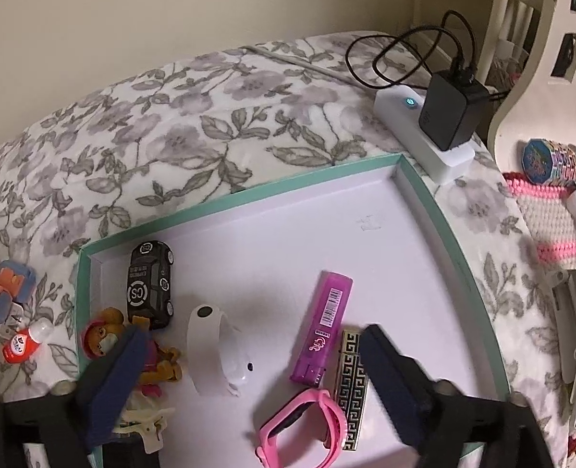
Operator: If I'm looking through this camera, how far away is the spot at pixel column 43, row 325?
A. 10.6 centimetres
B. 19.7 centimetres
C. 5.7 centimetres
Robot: B
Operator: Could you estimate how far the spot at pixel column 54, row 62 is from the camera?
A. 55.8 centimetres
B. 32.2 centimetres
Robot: B
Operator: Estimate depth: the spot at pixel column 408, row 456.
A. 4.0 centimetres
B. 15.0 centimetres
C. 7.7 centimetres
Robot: B
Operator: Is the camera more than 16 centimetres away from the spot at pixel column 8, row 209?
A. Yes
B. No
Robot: A
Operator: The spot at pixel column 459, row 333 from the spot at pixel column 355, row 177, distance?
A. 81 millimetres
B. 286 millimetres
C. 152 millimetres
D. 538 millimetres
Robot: C
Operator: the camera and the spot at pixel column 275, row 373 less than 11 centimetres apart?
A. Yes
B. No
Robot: B
